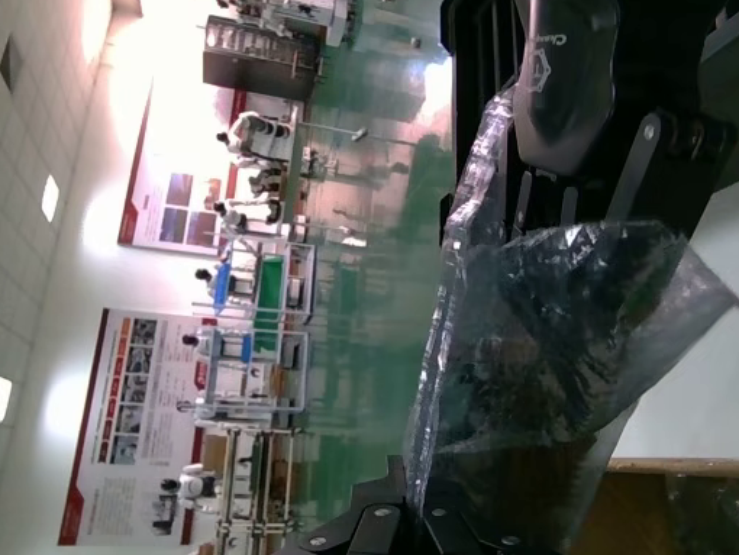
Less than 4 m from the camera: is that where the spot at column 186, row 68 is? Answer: no
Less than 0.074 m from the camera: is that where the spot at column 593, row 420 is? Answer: no
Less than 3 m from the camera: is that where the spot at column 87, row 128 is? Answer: no
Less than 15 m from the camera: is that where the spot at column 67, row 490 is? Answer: yes
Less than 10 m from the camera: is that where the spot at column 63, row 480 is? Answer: yes
